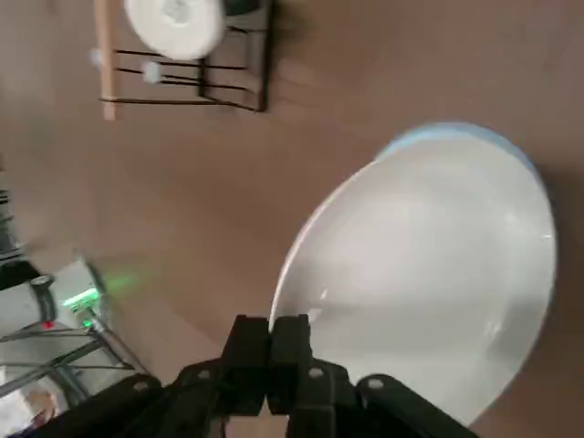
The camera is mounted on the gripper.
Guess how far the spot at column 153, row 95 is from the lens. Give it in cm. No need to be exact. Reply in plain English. In camera coordinates, the spot at column 153, row 95 has a depth of 62 cm.
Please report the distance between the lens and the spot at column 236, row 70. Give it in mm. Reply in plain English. The z-distance from the camera to the spot at column 236, row 70 is 483 mm.
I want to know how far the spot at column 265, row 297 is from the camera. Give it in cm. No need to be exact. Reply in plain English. Relative to the camera, the spot at column 265, row 297 sits at a depth of 57 cm.
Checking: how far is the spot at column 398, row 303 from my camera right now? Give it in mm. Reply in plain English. The estimated depth of the spot at column 398, row 303 from the camera is 186 mm.
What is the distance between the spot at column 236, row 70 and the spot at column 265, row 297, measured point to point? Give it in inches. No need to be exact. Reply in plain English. Measured point to point, the spot at column 236, row 70 and the spot at column 265, row 297 are 13 in apart.
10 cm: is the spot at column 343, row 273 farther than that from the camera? yep
